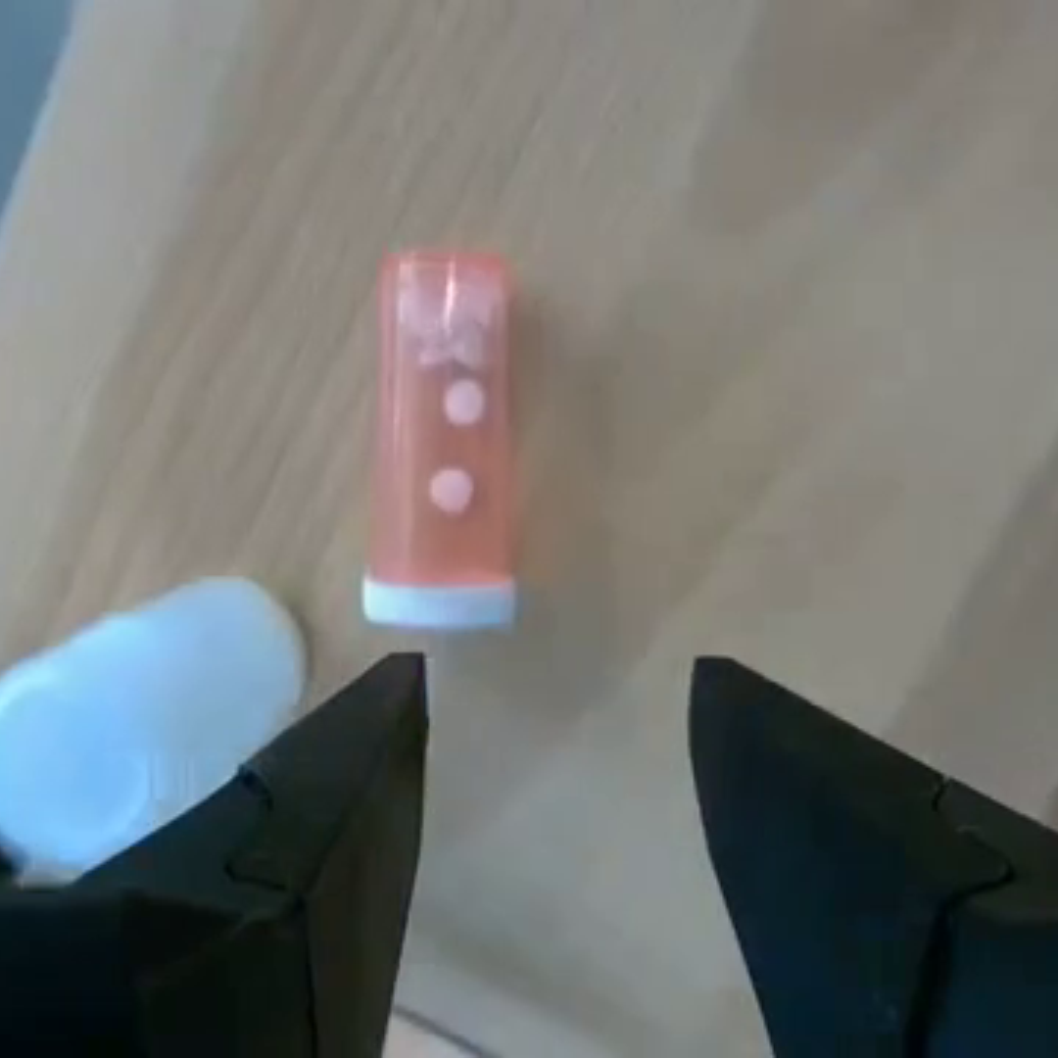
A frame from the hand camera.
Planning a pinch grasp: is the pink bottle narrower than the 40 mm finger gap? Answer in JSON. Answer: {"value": true}
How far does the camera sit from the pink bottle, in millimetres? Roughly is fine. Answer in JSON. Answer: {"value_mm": 177}
